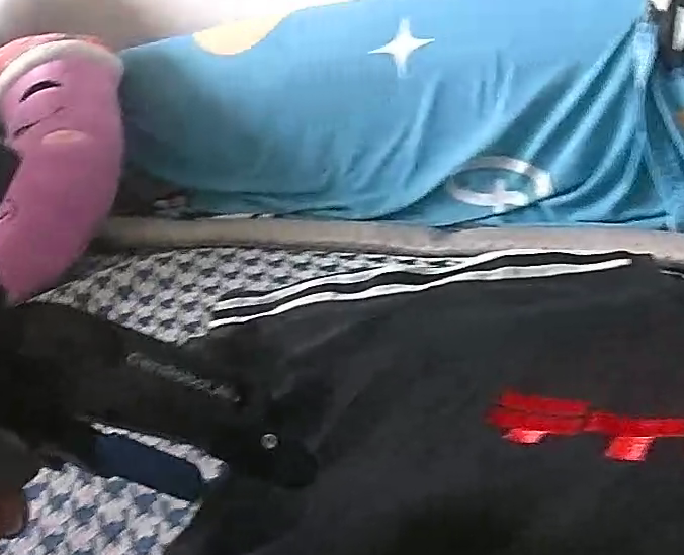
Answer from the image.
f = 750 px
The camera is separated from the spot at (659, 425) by 0.29m.
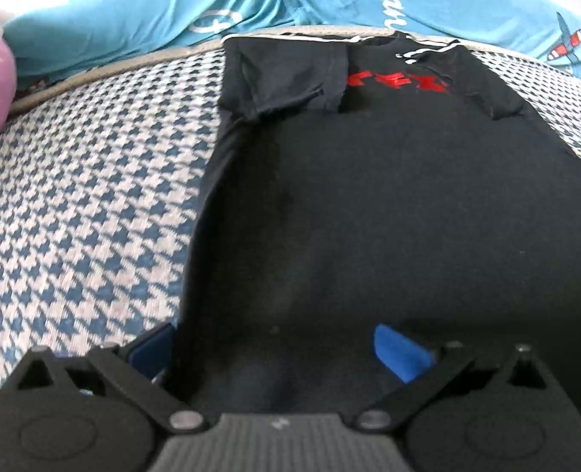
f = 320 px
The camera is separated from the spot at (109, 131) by 0.28m.
